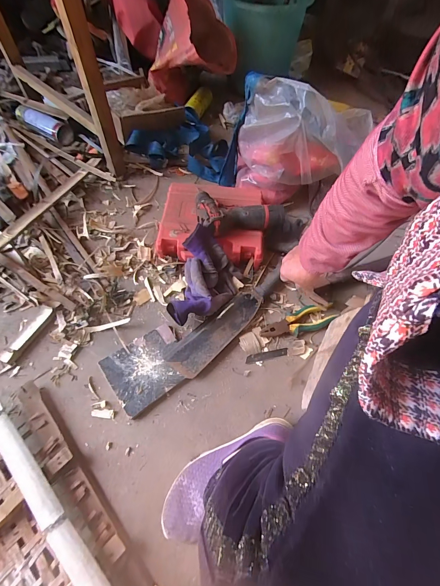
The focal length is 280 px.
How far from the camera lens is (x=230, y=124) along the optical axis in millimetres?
1112

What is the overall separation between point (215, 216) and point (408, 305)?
55.7 centimetres

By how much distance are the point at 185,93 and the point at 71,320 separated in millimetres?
1127

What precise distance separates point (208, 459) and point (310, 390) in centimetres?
22.3

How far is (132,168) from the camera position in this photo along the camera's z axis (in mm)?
913

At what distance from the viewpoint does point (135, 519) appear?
45.1 cm

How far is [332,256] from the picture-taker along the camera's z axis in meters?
0.438

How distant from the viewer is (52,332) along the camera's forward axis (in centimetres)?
60.2

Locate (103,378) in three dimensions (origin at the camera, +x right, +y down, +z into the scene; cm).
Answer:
(-23.1, 16.9, 56.5)

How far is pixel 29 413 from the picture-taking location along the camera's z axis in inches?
19.93

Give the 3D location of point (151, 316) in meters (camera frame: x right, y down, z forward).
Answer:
(-0.154, 0.053, 0.638)

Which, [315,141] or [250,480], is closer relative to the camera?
[250,480]

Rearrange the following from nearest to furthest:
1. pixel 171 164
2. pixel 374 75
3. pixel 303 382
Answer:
pixel 303 382
pixel 171 164
pixel 374 75

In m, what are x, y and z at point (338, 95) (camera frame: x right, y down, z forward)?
(0.514, -0.858, 1.231)

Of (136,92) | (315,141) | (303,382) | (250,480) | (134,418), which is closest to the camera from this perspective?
(250,480)

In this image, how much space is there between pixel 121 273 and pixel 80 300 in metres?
0.111

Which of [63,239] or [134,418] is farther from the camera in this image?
[63,239]

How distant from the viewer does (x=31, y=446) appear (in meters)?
0.488

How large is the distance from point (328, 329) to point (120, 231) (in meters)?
0.576

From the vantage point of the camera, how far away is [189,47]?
2.936 ft

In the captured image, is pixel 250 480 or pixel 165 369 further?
pixel 165 369

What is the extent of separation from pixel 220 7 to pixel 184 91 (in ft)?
1.078

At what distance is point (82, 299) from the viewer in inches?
25.02
